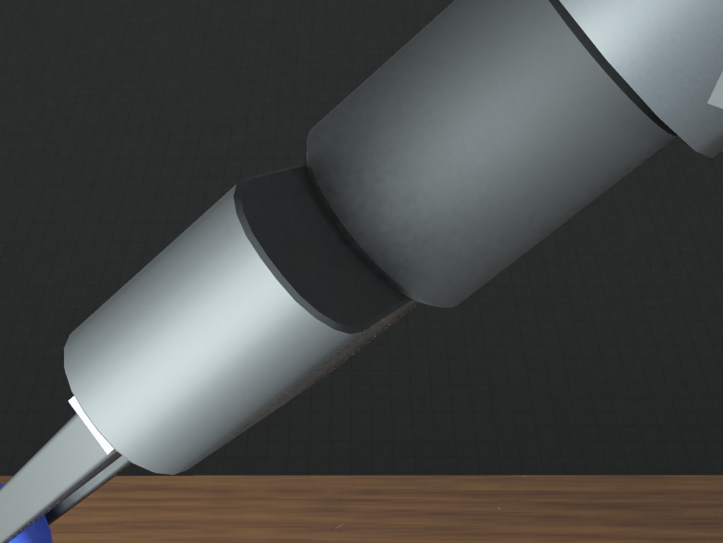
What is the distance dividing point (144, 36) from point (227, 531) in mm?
2702

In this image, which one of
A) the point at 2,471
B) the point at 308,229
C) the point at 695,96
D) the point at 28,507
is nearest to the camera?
the point at 695,96

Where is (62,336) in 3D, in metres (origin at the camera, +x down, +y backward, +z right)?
(0.126, -2.395, -0.580)

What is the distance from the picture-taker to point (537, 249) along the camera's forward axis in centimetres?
262.4

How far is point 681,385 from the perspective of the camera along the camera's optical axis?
90.25 inches

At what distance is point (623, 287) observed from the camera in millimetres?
2522

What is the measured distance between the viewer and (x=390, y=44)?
131.93 inches

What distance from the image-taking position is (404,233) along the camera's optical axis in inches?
11.11

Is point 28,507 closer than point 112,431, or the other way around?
point 112,431

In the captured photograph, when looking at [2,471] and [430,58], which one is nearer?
[430,58]

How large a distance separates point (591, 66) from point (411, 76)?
0.042 metres

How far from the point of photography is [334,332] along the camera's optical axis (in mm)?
260

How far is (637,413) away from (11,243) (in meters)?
1.343

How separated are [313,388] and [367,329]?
2019mm

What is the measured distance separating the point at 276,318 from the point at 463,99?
0.064m

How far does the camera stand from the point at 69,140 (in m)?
2.959

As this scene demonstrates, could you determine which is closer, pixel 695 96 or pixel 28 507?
pixel 695 96

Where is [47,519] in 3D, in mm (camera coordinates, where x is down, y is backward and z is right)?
(79, -392, -100)

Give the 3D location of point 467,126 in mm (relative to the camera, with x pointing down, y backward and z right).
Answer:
(-32, -271, 23)

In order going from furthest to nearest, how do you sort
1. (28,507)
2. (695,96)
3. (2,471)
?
(2,471) > (28,507) > (695,96)

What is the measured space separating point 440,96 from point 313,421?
6.457 feet

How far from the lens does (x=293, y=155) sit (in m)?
2.910

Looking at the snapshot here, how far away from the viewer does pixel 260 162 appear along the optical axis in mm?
2886
